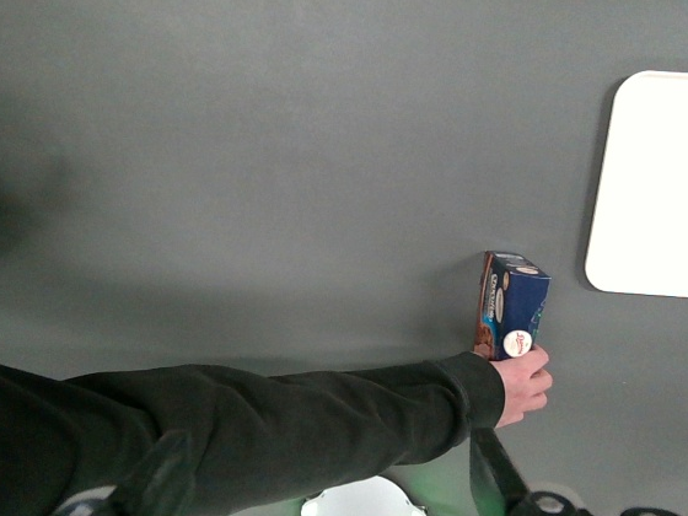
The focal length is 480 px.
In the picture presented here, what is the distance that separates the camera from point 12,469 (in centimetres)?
21.6

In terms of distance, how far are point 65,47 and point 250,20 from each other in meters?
0.181

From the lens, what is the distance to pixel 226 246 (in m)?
0.535

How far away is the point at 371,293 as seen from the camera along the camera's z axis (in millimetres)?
544

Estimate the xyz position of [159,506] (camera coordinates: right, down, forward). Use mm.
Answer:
(-49, 66, 124)

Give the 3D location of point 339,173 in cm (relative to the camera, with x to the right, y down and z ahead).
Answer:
(-0.4, -8.8, 50.5)

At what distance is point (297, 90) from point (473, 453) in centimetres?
41.9

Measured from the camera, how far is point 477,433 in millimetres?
137

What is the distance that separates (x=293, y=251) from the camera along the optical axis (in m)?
0.534

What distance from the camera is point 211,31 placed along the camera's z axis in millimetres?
469

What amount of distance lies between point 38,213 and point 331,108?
33.8 centimetres

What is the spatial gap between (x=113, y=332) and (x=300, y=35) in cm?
39.2

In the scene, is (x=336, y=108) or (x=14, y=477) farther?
(x=336, y=108)

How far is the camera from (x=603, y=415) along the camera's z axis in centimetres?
57.2

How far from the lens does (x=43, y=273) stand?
550 mm

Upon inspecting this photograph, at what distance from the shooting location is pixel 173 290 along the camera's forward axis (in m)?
0.551

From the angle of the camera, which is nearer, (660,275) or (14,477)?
(14,477)

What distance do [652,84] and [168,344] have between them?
1.963 ft

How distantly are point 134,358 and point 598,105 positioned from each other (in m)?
0.589

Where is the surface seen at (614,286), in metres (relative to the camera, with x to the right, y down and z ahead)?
(0.312, 0.033, 0.533)
